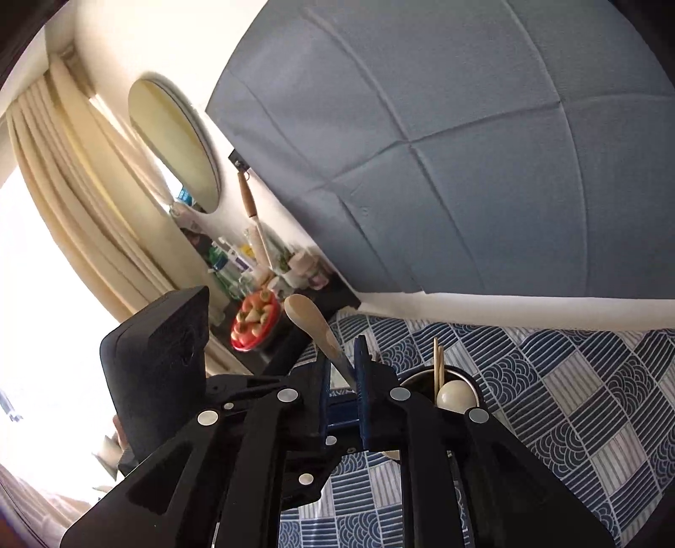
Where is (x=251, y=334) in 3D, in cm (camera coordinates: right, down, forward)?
(-20.9, 13.3, 60.3)

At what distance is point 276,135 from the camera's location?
1.367 feet

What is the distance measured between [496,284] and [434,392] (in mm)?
257

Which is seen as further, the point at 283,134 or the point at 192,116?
the point at 192,116

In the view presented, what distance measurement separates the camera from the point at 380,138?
315 mm

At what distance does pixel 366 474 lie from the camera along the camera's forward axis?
1.057 ft

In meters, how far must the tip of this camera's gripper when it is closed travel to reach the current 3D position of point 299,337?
0.532

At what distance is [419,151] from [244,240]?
72.0cm

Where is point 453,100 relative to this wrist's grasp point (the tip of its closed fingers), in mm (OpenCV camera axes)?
(129, -237, 87)

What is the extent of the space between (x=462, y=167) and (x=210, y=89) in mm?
513

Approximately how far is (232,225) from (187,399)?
834 millimetres

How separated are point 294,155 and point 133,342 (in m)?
0.448

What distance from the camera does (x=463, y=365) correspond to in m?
0.370

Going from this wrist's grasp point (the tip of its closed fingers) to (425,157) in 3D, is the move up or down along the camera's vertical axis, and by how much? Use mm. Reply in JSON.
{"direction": "up", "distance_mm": 197}

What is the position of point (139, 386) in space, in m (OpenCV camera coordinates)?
(-0.075, 0.041, 0.072)

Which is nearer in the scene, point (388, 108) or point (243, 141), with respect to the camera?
point (388, 108)

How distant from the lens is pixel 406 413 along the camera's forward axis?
0.234ft

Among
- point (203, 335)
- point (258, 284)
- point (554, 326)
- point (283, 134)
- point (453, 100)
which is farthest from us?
point (258, 284)

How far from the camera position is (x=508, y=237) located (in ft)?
1.011

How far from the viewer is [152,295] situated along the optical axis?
862 mm

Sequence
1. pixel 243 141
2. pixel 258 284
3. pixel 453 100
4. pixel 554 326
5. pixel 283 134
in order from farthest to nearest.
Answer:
pixel 258 284 → pixel 243 141 → pixel 283 134 → pixel 554 326 → pixel 453 100

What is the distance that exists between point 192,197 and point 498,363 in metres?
1.213

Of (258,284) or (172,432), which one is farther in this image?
(258,284)

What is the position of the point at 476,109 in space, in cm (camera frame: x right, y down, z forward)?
(15.2, -18.6, 20.8)

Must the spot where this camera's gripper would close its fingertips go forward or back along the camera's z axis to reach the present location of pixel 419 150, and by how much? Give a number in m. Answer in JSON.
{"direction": "forward", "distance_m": 0.167}

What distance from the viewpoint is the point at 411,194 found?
363 mm

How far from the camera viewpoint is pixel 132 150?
82.0 centimetres
